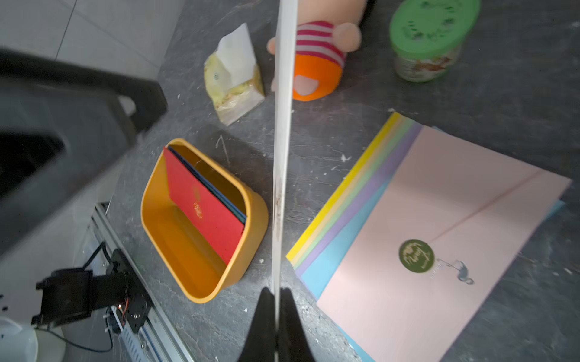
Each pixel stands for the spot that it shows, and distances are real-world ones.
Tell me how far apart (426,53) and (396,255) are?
19.0 centimetres

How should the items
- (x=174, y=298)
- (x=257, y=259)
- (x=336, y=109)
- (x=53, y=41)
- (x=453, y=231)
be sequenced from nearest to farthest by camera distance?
(x=453, y=231) → (x=336, y=109) → (x=257, y=259) → (x=174, y=298) → (x=53, y=41)

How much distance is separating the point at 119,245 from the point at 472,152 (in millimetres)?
705

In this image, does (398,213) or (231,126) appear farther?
(231,126)

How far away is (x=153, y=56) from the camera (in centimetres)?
61.0

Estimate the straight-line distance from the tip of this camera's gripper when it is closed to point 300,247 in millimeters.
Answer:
184

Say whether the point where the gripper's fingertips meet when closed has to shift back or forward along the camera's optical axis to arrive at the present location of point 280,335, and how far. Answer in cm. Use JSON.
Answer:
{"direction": "back", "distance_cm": 2.6}

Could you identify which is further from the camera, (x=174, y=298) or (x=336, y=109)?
(x=174, y=298)

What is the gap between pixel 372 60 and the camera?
0.878 feet

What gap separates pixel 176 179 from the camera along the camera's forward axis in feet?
1.165

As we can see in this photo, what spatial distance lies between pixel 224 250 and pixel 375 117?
0.262 meters

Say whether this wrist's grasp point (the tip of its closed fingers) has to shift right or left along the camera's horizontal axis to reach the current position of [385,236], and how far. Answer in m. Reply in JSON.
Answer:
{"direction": "right", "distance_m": 0.116}

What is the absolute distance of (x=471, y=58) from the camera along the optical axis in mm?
215

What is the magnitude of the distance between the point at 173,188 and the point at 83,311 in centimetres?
27.6

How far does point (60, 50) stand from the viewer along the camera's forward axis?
18.72 inches

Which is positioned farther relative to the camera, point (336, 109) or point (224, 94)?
point (224, 94)

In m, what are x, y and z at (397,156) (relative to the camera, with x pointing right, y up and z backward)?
(0.135, 0.027, -0.234)

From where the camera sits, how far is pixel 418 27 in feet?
0.651

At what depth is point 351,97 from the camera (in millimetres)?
274

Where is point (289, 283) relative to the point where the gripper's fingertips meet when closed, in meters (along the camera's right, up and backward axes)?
(0.011, -0.078, -0.178)

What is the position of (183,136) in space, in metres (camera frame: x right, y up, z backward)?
(-0.218, 0.093, -0.455)

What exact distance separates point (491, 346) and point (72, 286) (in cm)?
60.6

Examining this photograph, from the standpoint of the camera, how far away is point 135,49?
1.882ft

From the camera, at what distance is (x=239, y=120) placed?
1.222 feet

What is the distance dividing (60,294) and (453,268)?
590mm

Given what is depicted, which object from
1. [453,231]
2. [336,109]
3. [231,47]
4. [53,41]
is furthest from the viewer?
[53,41]

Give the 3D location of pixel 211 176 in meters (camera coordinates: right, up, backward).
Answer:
(-0.102, 0.006, -0.301)
